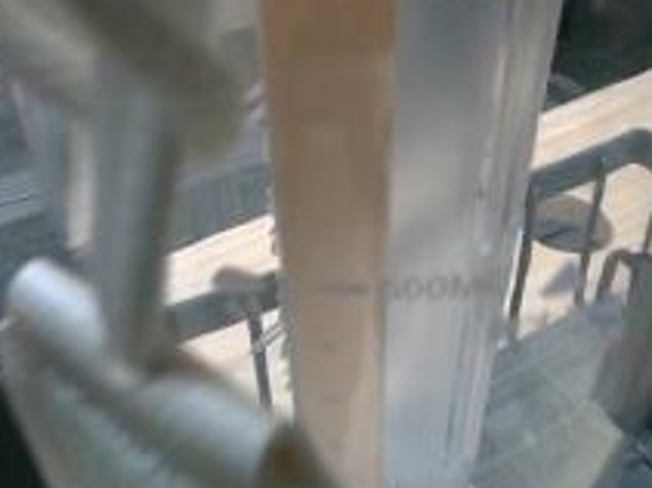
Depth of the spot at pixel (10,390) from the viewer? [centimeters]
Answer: It's about 6.8 cm away.
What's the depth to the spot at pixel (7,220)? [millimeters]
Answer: Approximately 1427 mm.
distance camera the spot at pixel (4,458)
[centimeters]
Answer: Depth: 7.0 cm.
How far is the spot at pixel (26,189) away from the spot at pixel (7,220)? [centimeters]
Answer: I get 12.0 cm.
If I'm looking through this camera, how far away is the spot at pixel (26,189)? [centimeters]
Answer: The spot at pixel (26,189) sits about 152.0 cm away.
